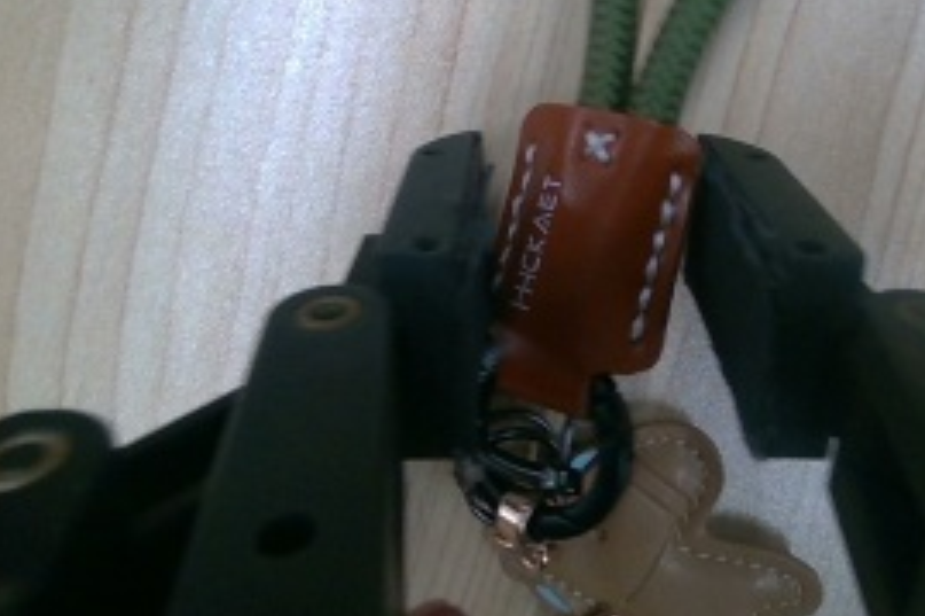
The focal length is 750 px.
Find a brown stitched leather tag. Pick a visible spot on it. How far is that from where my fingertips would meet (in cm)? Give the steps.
Where the fingertips would meet: at (573, 178), depth ≈ 10.8 cm
Brown stitched leather tag: at (606, 166), depth ≈ 9.1 cm
Forward = object depth - fingertip depth = 9.1 - 10.8 = -1.7 cm
Right of the fingertips ≈ 0.3 cm
Down from the fingertips ≈ -0.1 cm
Distance = sqrt(forward^2 + right^2 + down^2) = sqrt((-1.7)^2 + 0.3^2 + (-0.1)^2) = 1.7 cm
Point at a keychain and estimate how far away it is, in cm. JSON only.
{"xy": [593, 490], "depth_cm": 10.0}
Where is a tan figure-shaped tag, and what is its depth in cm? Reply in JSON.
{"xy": [644, 572], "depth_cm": 11.3}
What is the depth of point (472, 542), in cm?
11.5
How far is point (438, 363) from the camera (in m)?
0.077
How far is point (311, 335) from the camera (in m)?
0.069
